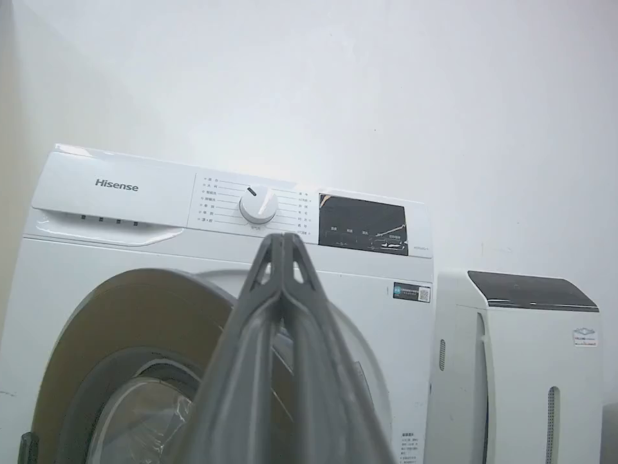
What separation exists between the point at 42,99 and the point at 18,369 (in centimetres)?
79.6

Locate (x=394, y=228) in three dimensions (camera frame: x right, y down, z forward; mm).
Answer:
(143, -6, 546)

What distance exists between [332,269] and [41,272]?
1.317 feet

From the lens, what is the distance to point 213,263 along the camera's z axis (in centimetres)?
44.8

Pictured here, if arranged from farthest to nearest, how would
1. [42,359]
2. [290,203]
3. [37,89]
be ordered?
[37,89], [290,203], [42,359]

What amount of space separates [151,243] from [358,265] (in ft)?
1.037

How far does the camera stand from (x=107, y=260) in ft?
1.329

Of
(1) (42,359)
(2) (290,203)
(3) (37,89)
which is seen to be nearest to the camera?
(1) (42,359)

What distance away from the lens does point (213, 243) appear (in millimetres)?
455

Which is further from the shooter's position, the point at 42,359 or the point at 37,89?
the point at 37,89

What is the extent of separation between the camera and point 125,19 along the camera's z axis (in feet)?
2.829

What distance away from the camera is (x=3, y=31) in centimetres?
77.8

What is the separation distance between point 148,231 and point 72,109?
0.669 metres

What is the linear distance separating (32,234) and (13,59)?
791 millimetres

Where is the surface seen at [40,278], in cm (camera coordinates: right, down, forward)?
(-34.4, 6.0, 37.5)

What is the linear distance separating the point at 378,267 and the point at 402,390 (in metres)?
0.193

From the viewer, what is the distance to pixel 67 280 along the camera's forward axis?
386mm

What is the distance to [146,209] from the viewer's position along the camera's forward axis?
43.2 cm

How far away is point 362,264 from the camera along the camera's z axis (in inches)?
20.54

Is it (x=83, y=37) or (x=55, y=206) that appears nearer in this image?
(x=55, y=206)

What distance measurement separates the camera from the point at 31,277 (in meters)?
0.372

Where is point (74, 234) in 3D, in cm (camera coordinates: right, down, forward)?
(-31.4, 0.3, 39.6)
